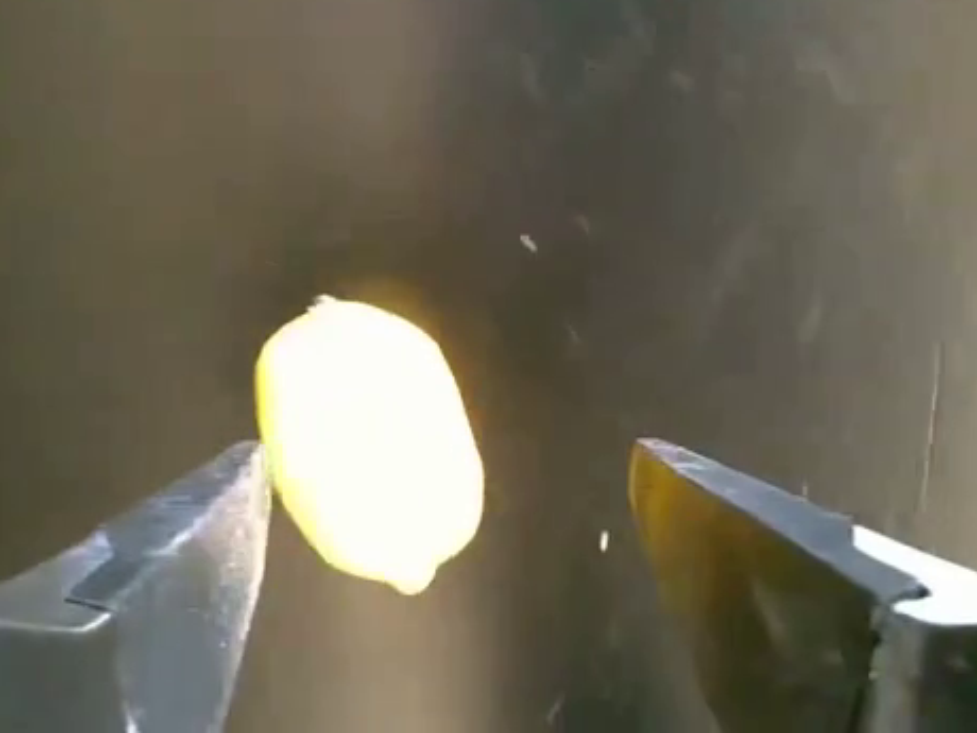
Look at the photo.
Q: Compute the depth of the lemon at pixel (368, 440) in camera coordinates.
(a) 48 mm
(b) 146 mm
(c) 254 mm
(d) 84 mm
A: (b)
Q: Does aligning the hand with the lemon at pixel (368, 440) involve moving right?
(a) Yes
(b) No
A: (b)
